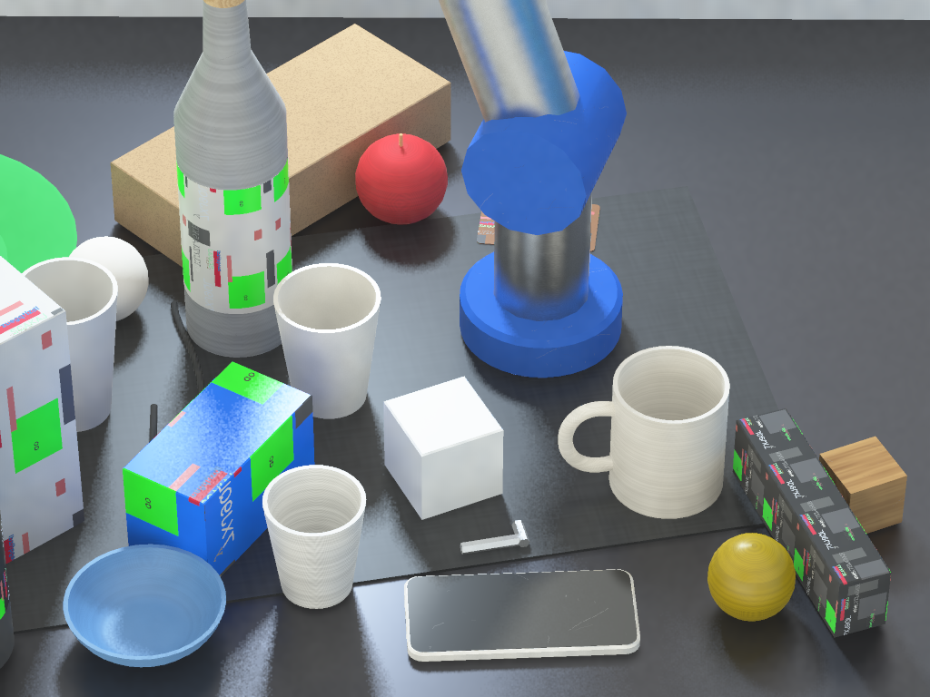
What distance separates the cup at pixel <329, 334> from the camera in meters?
Approximately 2.45 meters.
For this image, determine the depth of the spot at pixel <177, 78>. Measure in meters.
2.81 meters from the camera.
what depth is the spot at pixel <583, 509> at
Measure in meters.
2.45 meters from the camera.
